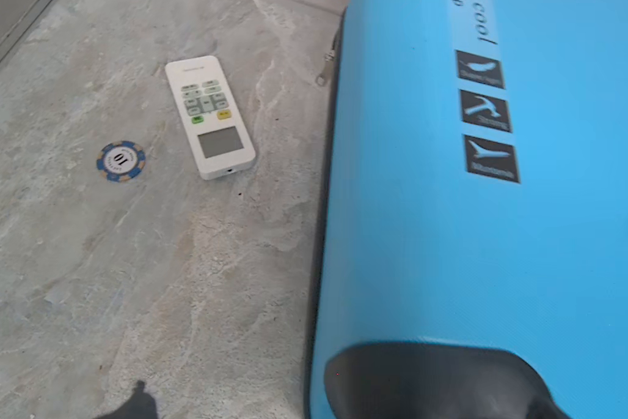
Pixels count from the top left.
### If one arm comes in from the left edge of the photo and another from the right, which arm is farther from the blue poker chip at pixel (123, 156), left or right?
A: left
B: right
B

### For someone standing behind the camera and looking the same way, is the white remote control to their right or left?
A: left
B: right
A

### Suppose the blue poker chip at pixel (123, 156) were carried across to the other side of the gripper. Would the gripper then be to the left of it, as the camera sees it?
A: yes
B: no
A

